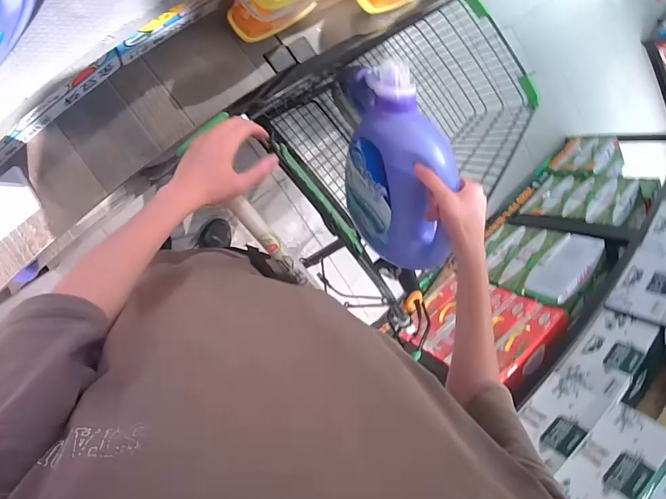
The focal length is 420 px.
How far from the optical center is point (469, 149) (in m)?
1.073

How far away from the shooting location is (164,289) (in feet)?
1.373

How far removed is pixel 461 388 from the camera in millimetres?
445

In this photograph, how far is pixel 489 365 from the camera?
45.5 centimetres

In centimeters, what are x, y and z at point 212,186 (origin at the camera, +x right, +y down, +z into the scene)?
(-13.6, -7.2, 46.3)

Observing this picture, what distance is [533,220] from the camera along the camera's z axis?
5.216ft

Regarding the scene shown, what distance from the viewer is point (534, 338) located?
43.94 inches

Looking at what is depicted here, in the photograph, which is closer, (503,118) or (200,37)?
(200,37)

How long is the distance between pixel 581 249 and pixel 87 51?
1471mm

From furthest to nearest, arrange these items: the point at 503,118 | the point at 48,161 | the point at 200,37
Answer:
the point at 503,118, the point at 200,37, the point at 48,161

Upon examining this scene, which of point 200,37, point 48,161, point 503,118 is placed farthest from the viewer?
point 503,118

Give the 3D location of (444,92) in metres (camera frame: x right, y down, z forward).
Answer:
(0.345, -0.461, 1.159)

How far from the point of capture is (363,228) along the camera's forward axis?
681mm

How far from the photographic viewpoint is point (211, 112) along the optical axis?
595 mm

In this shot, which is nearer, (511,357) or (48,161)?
(48,161)

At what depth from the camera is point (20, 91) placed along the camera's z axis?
327mm

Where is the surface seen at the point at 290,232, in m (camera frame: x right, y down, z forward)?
(-0.150, -0.062, 1.480)

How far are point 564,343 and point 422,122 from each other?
87.5cm

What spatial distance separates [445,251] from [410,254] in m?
0.057

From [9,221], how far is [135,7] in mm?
373

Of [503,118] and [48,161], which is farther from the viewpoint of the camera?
[503,118]

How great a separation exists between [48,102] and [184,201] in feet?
0.826

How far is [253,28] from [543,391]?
1.022 m
